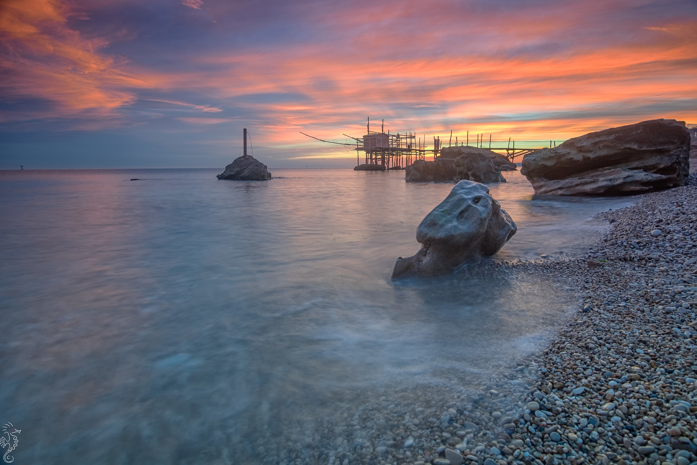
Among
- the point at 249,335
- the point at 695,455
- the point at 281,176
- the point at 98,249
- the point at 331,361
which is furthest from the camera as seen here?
the point at 281,176

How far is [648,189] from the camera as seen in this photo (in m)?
11.6

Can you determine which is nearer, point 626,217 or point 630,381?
point 630,381

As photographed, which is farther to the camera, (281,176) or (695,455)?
(281,176)

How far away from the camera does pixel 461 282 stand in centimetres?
464

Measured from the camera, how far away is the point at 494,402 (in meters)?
2.18

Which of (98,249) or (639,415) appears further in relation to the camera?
(98,249)

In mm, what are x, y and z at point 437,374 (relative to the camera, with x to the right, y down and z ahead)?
(649, 1034, 2625)

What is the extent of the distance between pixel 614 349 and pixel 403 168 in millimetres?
76411

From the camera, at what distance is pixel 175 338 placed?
11.7 feet

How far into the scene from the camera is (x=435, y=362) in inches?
110

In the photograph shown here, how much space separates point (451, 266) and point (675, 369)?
2.97 meters

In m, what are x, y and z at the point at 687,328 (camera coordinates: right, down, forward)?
(2.36, 0.67, 2.51)

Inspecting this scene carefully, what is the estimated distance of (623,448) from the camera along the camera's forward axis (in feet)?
5.44

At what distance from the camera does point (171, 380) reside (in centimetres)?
282

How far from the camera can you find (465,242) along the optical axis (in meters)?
4.94

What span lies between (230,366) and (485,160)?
26.4 metres

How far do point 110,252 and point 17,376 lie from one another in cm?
481

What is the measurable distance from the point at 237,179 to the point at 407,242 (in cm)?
3261

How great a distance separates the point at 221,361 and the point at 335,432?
4.55ft

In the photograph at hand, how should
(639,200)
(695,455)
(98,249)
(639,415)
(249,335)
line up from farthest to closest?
(639,200)
(98,249)
(249,335)
(639,415)
(695,455)

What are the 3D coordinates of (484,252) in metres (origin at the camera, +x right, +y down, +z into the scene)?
(2.10, 0.31, 5.57)

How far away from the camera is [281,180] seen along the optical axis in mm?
41688
